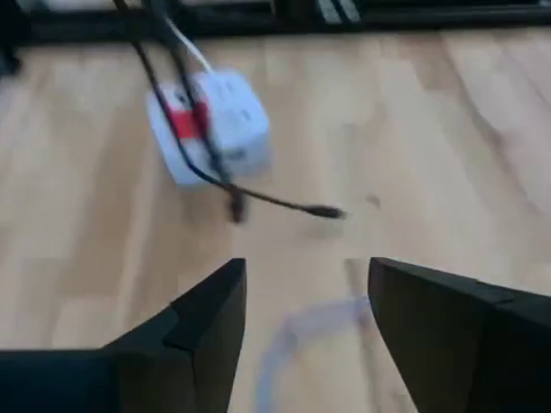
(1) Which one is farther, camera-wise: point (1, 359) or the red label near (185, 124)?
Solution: The red label near (185, 124) sits farther back.
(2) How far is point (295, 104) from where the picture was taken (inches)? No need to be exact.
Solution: Its depth is about 16 inches.
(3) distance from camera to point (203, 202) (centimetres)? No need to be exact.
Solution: Roughly 34 centimetres.
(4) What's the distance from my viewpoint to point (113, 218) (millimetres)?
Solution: I'd say 323 millimetres.
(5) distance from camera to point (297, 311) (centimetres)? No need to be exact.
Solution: Around 28 centimetres.
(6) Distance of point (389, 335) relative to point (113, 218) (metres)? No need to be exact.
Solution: roughly 0.29 metres
